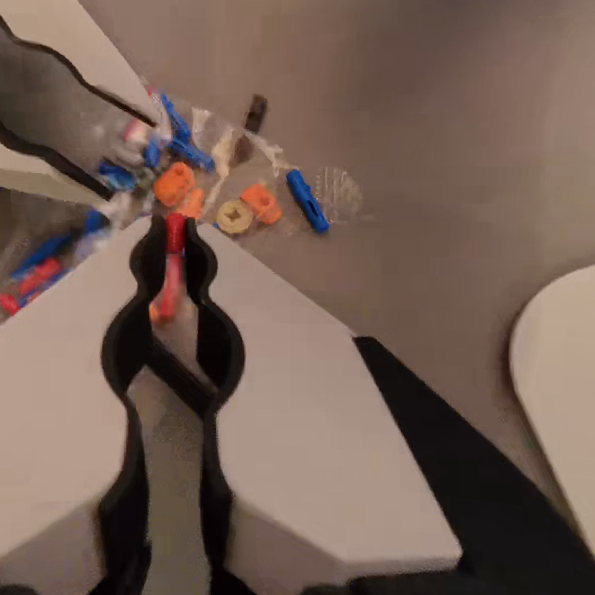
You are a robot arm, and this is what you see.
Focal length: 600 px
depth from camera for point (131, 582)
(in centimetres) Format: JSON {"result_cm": 18.3}
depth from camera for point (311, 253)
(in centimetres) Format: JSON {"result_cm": 20.7}
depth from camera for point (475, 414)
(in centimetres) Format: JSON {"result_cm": 19.1}
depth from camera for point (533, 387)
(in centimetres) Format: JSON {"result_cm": 18.8}
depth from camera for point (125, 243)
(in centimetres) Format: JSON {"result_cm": 11.5}
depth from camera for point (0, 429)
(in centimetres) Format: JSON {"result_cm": 7.2}
